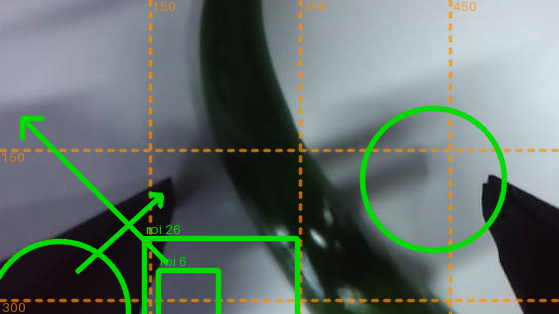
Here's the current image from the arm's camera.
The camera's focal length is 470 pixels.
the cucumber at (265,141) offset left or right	Left 1.6 cm
